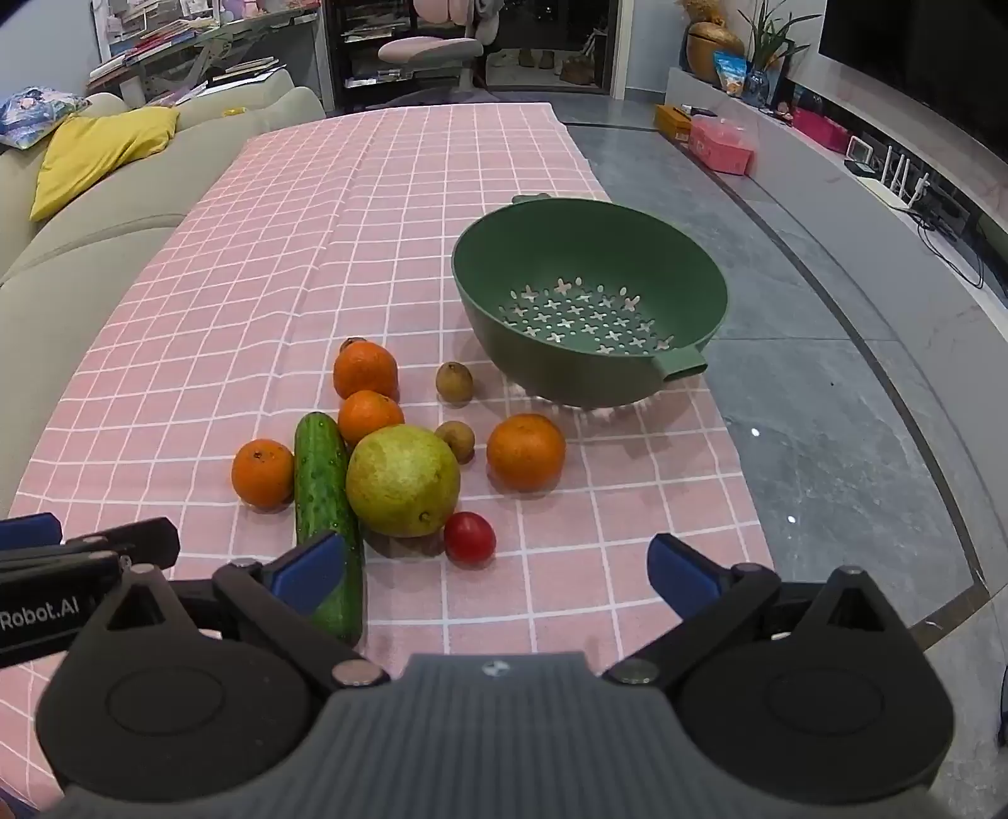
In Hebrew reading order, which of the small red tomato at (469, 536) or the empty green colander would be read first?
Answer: the empty green colander
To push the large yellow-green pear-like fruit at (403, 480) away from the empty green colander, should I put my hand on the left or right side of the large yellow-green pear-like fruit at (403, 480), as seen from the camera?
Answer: right
